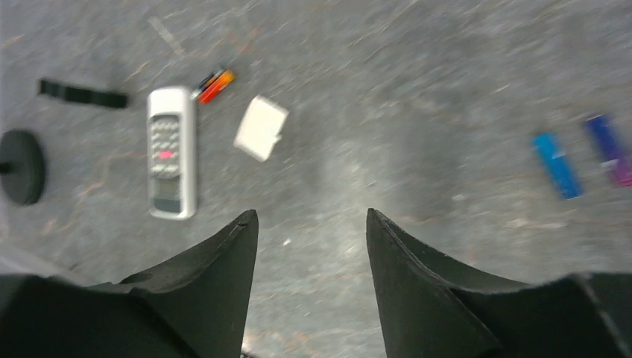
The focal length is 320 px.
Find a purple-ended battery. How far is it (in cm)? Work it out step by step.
Location: (615, 163)
Edges: (595, 116), (626, 185)
Size in pixels = sqrt((626 - 595)**2 + (185 - 116)**2) = 76 px
Physical size ~ 4.4 cm
Distance from the camera = focal length * physical size / size in pixels = 320 * 4.4 / 76 = 18.5 cm
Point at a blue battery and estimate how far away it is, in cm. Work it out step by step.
Location: (551, 154)
Edges: (541, 134), (573, 197)
Size in pixels = sqrt((573 - 541)**2 + (197 - 134)**2) = 71 px
Physical size ~ 4.3 cm
Distance from the camera = focal length * physical size / size in pixels = 320 * 4.3 / 71 = 19.4 cm
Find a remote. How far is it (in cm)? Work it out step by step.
Location: (172, 126)
Edges: (171, 86), (171, 218)
Size in pixels = 218 - 86 = 132 px
Physical size ~ 13.4 cm
Distance from the camera = focal length * physical size / size in pixels = 320 * 13.4 / 132 = 32.5 cm
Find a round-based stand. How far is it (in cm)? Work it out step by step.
Location: (22, 168)
Edges: (22, 130), (22, 204)
Size in pixels = 204 - 130 = 74 px
Physical size ~ 10.7 cm
Distance from the camera = focal length * physical size / size in pixels = 320 * 10.7 / 74 = 46.3 cm
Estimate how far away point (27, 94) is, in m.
0.47
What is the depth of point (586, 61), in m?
0.19
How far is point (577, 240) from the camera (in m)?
0.20
